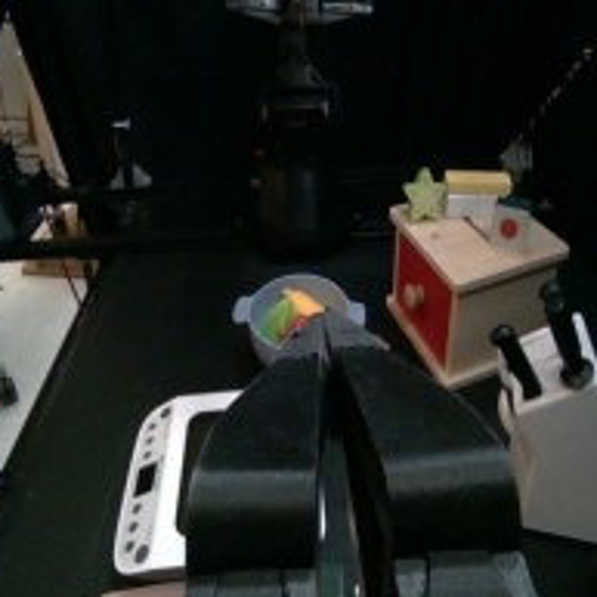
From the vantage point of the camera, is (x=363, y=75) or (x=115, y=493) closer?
(x=115, y=493)

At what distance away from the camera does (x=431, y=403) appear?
0.298ft

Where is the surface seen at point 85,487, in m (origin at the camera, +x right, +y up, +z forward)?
(-0.204, -0.135, 0.469)

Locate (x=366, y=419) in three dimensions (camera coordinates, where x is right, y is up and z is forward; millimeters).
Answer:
(13, -17, 90)

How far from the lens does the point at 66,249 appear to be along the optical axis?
77.8cm

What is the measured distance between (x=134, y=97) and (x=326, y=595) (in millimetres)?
728

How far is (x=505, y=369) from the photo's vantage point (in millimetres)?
416

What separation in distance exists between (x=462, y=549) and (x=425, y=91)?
2.893 feet

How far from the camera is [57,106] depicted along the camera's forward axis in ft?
2.672

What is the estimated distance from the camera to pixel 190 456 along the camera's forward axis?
45.2 centimetres

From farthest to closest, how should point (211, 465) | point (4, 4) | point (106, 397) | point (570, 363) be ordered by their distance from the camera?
point (4, 4)
point (106, 397)
point (570, 363)
point (211, 465)

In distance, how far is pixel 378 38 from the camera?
0.845m

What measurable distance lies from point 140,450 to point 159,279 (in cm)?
30.3

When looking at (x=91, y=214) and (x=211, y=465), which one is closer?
(x=211, y=465)

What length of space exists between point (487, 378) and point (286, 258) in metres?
0.336

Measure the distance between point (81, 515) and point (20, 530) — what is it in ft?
0.174

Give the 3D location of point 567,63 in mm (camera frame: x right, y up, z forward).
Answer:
(445, 292, 783)

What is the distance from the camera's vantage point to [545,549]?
0.409 meters

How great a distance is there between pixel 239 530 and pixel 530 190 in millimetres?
955

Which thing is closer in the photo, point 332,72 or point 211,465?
point 211,465

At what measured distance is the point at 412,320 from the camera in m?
0.601

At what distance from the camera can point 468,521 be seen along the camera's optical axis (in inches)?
2.84

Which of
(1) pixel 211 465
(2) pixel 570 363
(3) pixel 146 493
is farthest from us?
(3) pixel 146 493
